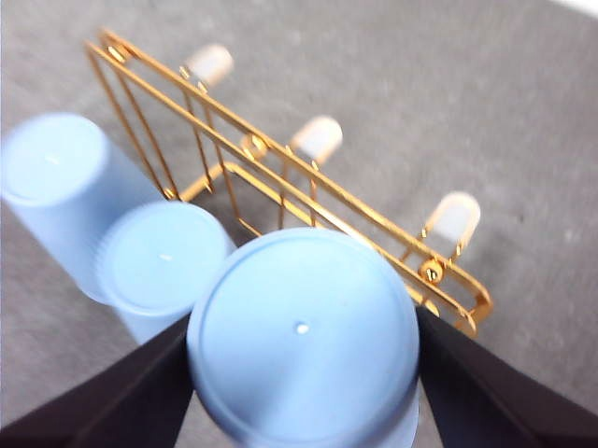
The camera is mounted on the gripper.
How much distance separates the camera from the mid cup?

Roughly 18.7 cm.

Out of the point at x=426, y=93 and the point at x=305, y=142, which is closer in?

It looks like the point at x=305, y=142 is nearer.

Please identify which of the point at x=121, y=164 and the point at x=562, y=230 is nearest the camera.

The point at x=121, y=164 is closer to the camera.

